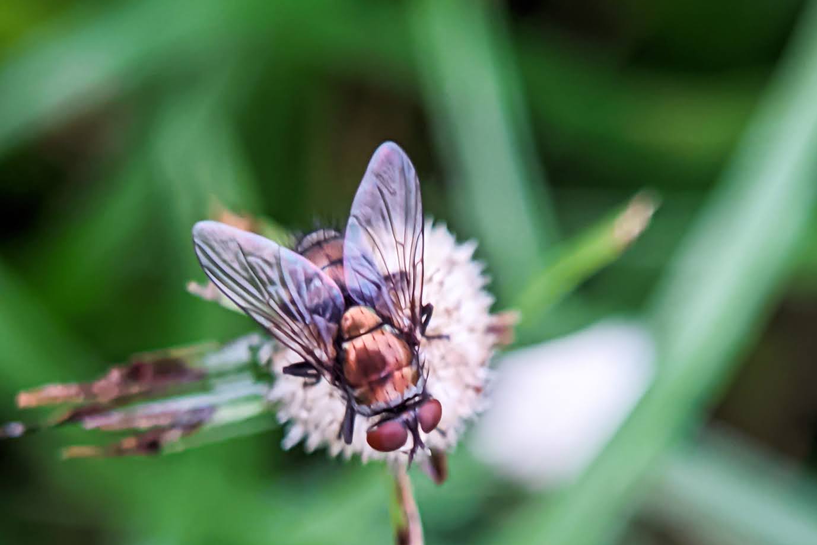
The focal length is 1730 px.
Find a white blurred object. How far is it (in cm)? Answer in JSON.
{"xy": [564, 404], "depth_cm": 9.8}
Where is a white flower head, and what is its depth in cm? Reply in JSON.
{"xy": [440, 360], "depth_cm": 6.5}
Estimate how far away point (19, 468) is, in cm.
10.6
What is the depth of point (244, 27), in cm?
10.2
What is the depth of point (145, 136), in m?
0.103
